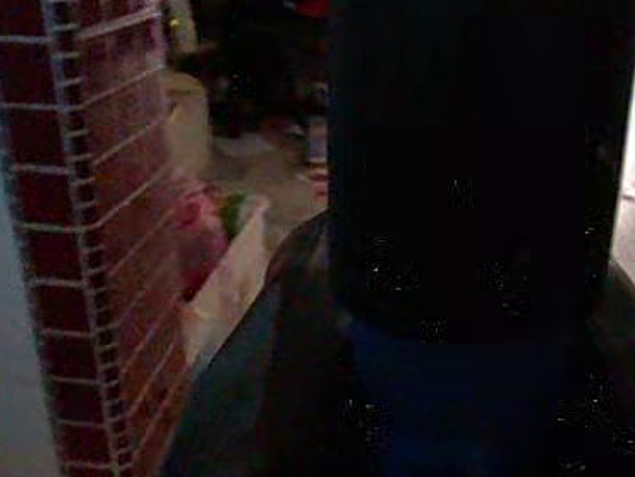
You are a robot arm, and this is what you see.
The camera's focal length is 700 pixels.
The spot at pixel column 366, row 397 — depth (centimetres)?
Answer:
About 6.4 centimetres.
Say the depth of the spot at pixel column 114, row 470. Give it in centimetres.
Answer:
About 64.3 centimetres.
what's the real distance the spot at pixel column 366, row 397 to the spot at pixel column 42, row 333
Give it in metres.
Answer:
Around 0.580 metres, point to point.
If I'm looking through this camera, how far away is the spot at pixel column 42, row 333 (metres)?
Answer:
Estimated at 0.593 metres.
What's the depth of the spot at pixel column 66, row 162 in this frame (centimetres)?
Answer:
Around 51.4 centimetres.
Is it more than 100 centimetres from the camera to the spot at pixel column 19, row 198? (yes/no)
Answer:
no
